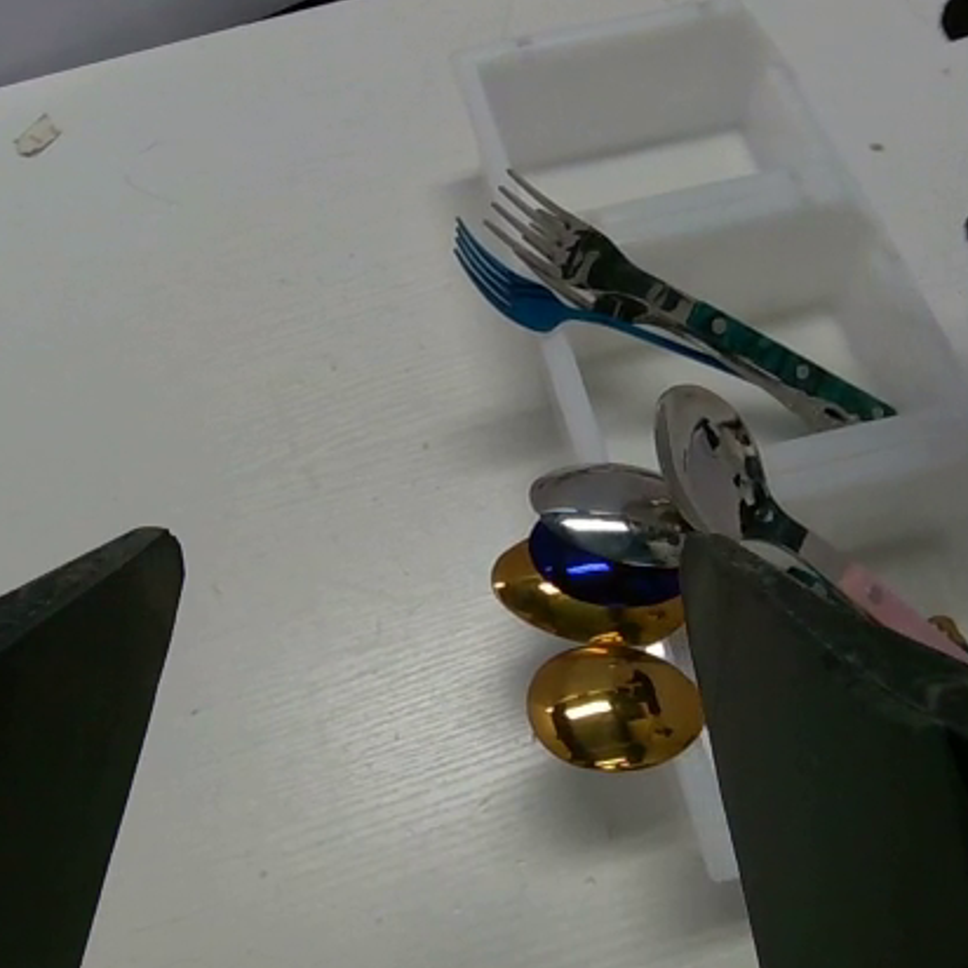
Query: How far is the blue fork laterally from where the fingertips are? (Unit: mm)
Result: Right 25 millimeters.
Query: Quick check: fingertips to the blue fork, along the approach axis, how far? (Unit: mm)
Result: 181 millimeters.
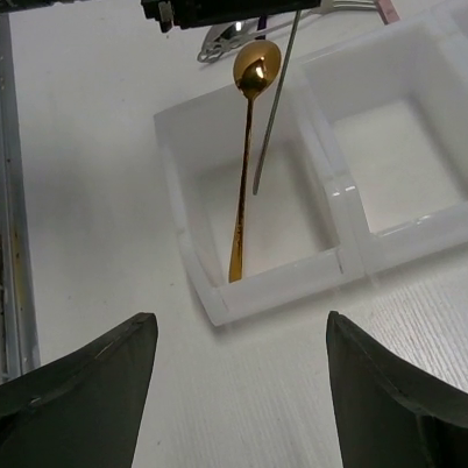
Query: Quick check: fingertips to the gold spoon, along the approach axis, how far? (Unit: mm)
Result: 285 millimeters.
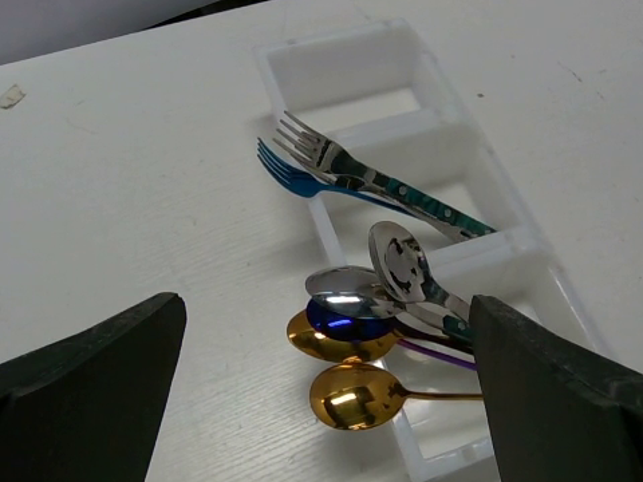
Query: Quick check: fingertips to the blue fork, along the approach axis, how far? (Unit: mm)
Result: 187 millimeters.
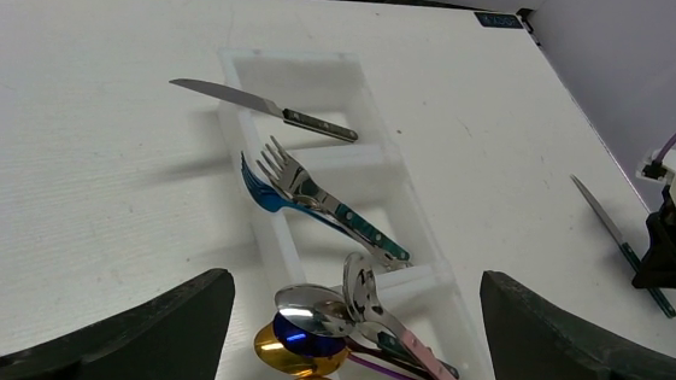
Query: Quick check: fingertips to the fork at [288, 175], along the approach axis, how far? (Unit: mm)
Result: 174 millimeters.
